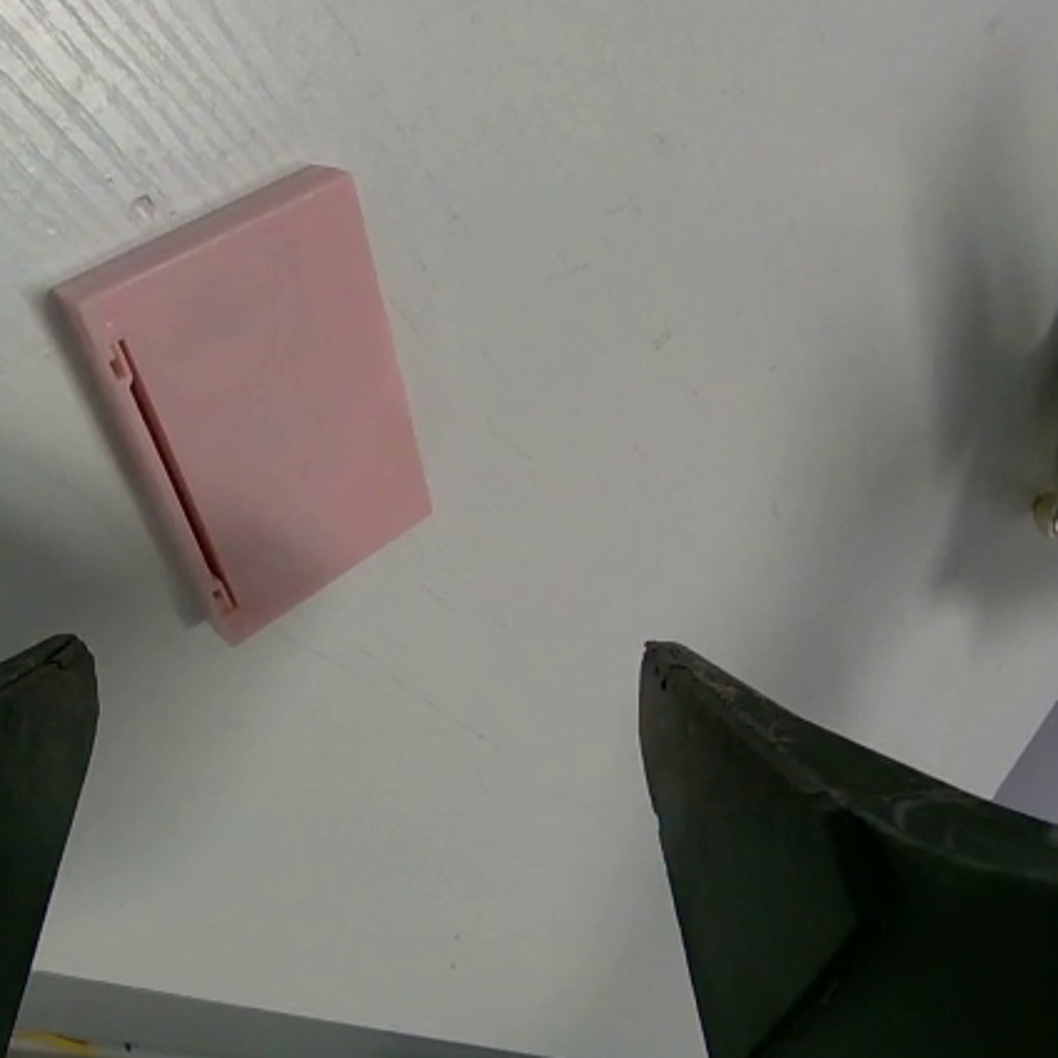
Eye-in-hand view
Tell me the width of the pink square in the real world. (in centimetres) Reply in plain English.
My estimate is 5.2 centimeters.
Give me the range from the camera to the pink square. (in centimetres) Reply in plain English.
Depth: 16.2 centimeters.
